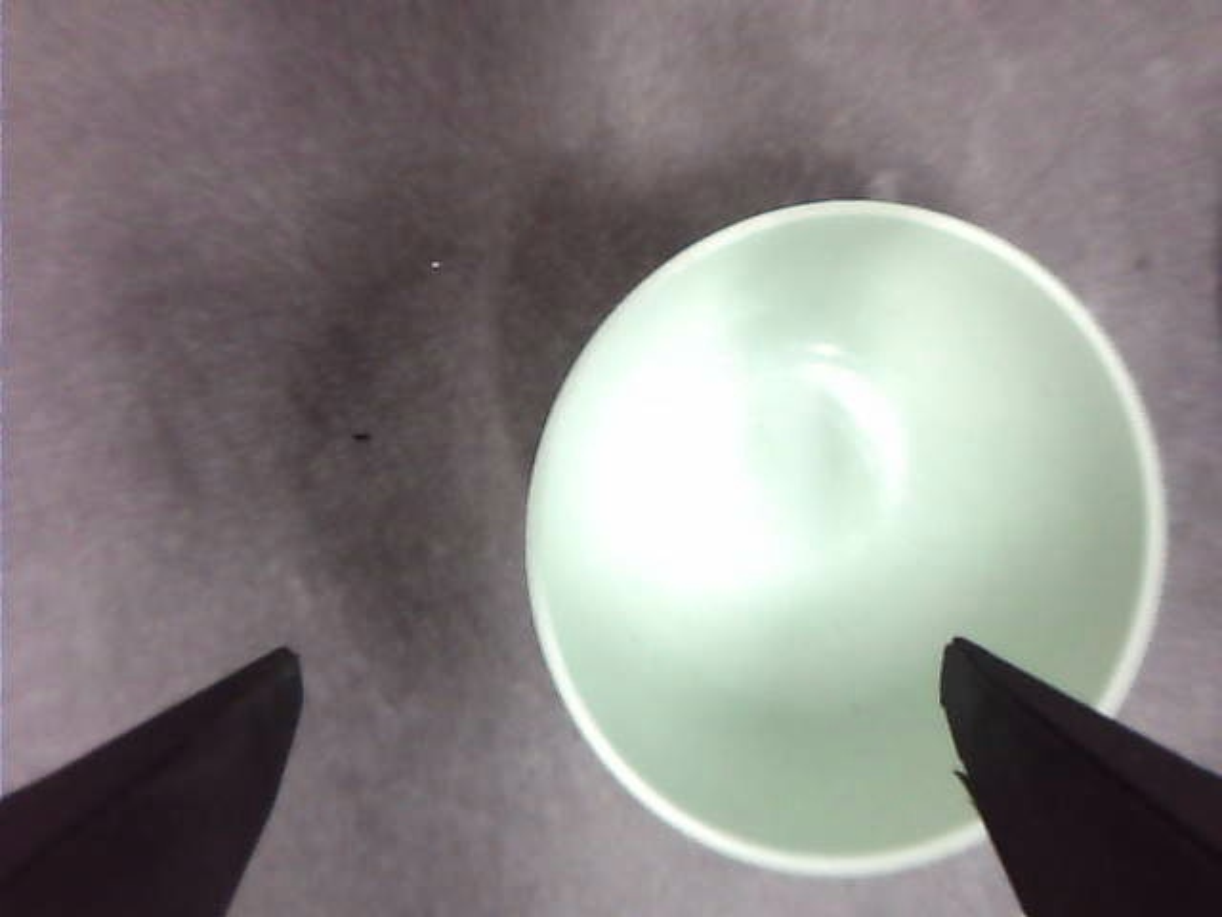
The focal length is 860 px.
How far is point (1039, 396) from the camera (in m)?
0.203
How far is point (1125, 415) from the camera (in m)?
0.190
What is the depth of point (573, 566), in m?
0.186
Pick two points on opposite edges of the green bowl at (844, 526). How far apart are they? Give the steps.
Real size: about 13.9 cm
Opposite edges: (601, 759), (1082, 306)
Apparent size = sqrt((1082 - 601)^2 + (759 - 306)^2) = 661 px
